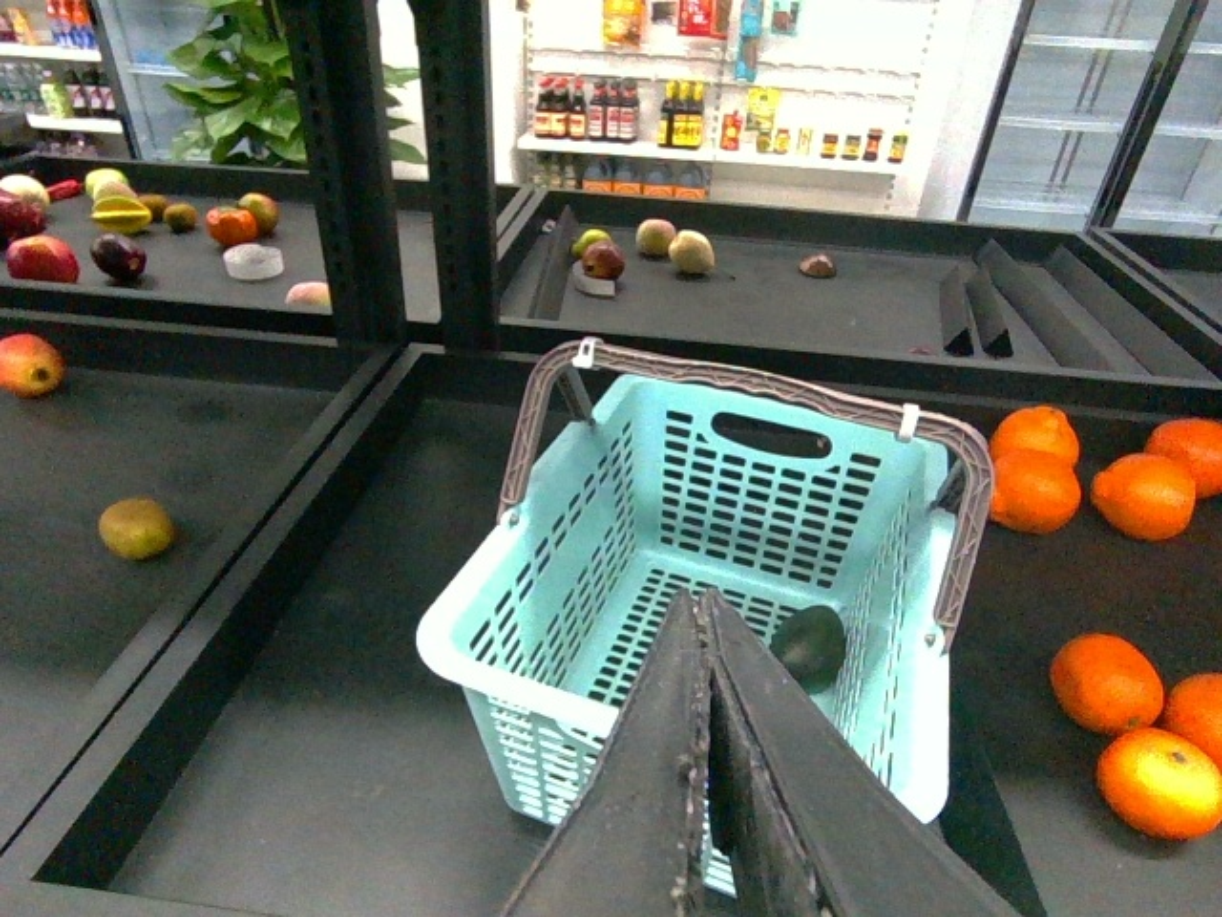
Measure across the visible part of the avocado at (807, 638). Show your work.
Real span ≈ 5.7 cm
Edges: (787, 618), (838, 669)
Apparent span = √((838 - 787)² + (669 - 618)²) = 72 px
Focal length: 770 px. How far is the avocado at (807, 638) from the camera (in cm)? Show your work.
Depth = focal length · real span / apparent span = 770 · 5.7 / 72 = 61.0 cm
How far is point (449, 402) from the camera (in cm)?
103.6
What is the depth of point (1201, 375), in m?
1.141
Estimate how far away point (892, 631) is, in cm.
51.4
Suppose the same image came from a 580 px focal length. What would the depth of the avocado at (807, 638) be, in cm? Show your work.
Depth = focal length · real span / apparent span = 580 · 5.7 / 72 = 45.9 cm
